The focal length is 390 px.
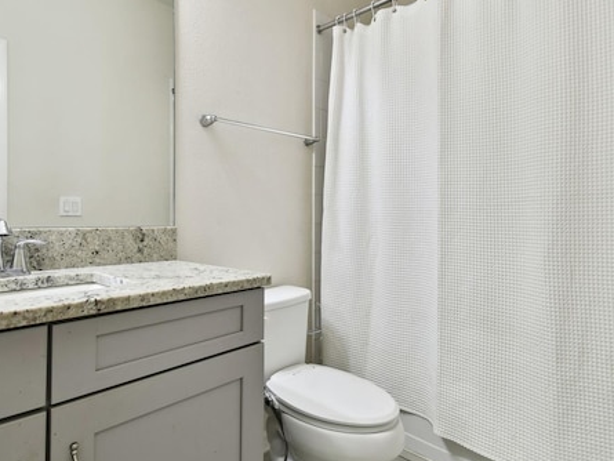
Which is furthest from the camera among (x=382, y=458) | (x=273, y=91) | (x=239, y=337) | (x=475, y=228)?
(x=273, y=91)

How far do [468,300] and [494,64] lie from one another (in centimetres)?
84

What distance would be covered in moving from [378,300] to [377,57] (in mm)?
1053

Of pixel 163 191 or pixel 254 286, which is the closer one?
pixel 254 286

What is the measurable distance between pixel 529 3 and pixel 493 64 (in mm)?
205

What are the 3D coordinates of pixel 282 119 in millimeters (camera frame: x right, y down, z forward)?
(-112, -501, 1754)

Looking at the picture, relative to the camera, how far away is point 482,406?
1422mm

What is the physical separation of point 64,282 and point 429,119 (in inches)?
53.5

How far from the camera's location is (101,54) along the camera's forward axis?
4.01ft

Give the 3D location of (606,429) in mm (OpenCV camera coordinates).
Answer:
(879, 584, 1186)

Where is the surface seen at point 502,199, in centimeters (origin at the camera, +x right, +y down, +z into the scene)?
(67, -11, 136)

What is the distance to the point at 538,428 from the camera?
1.31 m

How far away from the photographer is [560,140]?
1235 millimetres

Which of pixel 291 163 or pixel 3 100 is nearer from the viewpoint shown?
pixel 3 100

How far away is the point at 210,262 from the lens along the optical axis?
1.48 meters

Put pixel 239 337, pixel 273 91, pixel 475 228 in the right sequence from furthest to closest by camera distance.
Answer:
pixel 273 91, pixel 475 228, pixel 239 337

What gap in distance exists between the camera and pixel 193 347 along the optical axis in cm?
87

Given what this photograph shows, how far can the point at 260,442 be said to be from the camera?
1.02 meters

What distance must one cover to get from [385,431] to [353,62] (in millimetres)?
1476

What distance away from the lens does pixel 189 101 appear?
1.41 m

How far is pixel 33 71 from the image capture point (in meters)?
1.09

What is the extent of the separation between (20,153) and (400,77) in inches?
54.1
